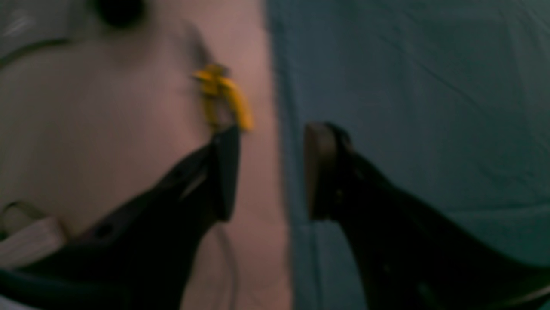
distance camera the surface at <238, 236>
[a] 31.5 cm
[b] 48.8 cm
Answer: a
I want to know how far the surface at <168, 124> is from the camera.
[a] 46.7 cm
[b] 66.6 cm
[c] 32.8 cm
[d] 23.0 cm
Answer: c
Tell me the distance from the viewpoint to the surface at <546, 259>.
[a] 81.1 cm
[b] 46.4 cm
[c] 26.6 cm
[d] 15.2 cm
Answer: c
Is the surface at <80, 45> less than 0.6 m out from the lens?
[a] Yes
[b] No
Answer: a
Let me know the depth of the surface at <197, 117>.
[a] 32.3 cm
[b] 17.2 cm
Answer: a
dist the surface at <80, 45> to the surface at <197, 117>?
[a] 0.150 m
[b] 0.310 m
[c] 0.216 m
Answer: c
